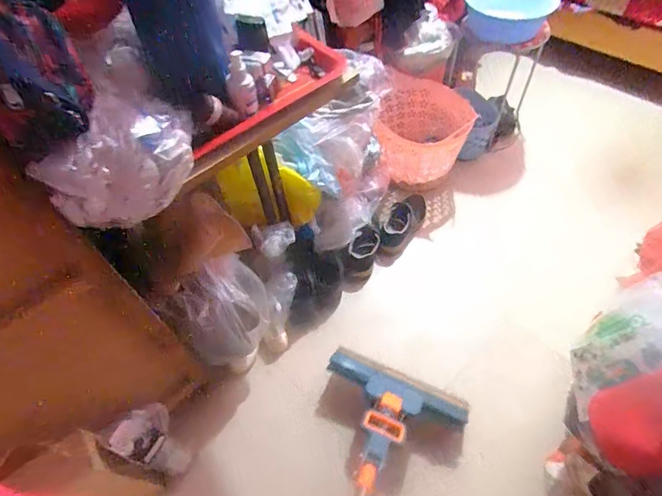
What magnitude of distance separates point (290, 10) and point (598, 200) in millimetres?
1544

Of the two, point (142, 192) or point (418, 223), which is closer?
point (142, 192)

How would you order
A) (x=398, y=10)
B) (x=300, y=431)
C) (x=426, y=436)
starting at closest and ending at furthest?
(x=426, y=436)
(x=300, y=431)
(x=398, y=10)

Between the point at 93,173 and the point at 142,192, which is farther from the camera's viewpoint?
the point at 142,192

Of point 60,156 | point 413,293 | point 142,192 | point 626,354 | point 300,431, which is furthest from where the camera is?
point 413,293

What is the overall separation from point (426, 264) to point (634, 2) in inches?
56.48

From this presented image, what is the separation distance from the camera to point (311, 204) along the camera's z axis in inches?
49.97

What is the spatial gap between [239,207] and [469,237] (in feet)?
2.79

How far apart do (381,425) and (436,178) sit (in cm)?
97.6

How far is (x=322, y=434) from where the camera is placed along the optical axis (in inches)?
46.36

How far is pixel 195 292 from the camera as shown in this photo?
1017mm

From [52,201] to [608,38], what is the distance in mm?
2222

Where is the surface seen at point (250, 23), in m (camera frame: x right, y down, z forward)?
(-0.144, -0.401, 0.754)

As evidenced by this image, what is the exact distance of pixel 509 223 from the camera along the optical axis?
156.4 centimetres

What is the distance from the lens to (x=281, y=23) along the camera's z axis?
79.9 centimetres

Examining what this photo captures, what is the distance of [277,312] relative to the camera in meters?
1.28

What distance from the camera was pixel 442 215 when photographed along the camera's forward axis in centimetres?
156.3

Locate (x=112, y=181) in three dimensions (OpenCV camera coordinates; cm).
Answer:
(-28.8, -8.8, 55.5)

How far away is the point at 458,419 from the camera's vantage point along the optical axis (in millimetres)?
1069

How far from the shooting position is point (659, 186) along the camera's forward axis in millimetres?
1680

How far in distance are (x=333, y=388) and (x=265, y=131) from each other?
2.600ft

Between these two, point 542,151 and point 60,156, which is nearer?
point 60,156

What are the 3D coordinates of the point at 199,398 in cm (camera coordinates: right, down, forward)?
(-34.4, 39.4, 110.2)
